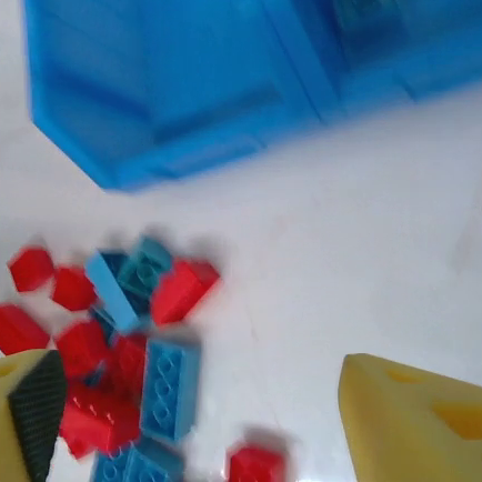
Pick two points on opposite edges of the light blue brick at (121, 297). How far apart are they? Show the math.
Physical size ~ 6.4 cm
Endpoints: (99, 251), (137, 328)
Size in the image = sqrt((137 - 99)**2 + (328 - 251)**2) = 86 px
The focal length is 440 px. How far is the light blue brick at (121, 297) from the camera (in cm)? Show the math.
Depth = focal length * physical size / size in the image = 440 * 6.4 / 86 = 32.7 cm
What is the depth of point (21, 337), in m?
0.380
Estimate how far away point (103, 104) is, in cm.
30.5
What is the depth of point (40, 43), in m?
0.269
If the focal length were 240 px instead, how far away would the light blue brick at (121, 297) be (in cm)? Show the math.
Depth = focal length * physical size / size in the image = 240 * 6.4 / 86 = 17.9 cm
